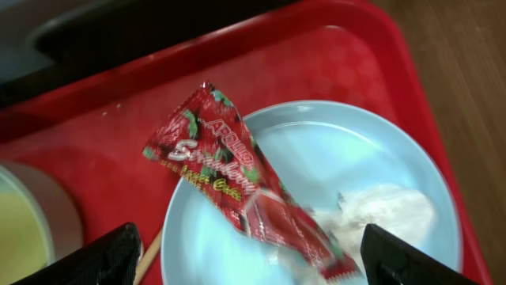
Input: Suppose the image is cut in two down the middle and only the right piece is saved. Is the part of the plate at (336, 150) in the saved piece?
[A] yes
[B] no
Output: A
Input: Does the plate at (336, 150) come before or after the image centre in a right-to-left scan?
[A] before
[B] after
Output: A
